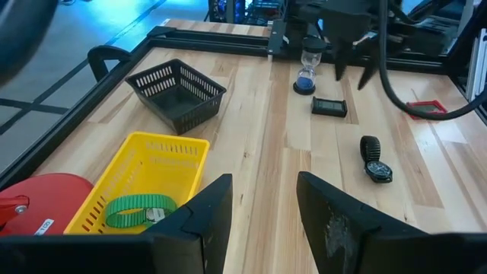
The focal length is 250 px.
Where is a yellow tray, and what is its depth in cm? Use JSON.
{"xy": [156, 166], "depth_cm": 36.0}
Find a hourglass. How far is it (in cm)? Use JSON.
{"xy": [313, 44], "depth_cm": 44.9}
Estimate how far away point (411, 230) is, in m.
0.060
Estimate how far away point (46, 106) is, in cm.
180.0
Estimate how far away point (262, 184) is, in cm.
35.1
